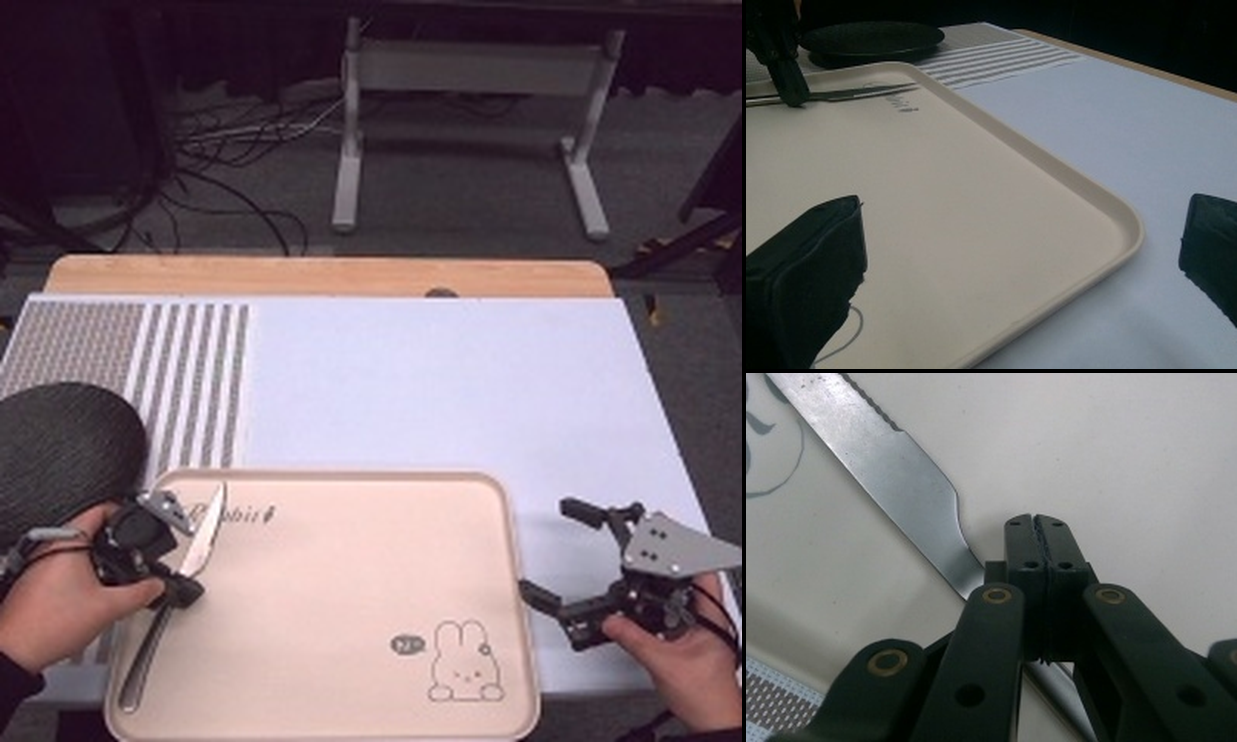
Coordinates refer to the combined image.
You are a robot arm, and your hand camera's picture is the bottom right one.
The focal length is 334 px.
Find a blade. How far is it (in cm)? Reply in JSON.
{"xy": [877, 464], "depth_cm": 10.1}
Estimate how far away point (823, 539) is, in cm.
9.7
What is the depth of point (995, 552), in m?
0.109
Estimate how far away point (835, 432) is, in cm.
9.8
